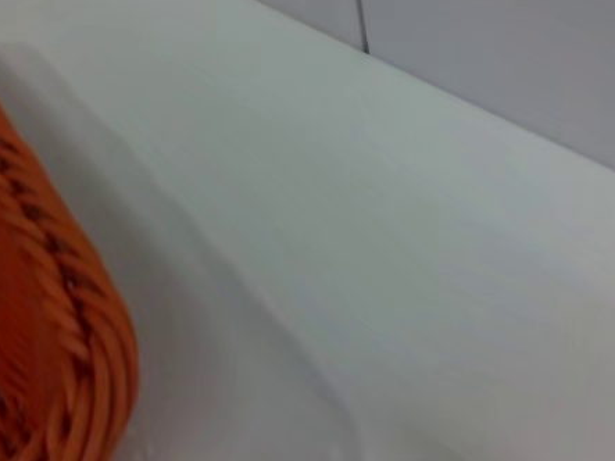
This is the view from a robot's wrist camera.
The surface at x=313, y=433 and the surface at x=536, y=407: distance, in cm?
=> I get 6 centimeters.
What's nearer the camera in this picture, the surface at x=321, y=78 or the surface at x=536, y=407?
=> The surface at x=536, y=407 is closest.
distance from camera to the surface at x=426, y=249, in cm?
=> It's roughly 28 centimeters from the lens.
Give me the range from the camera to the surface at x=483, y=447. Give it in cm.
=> Somewhere near 23 centimeters.
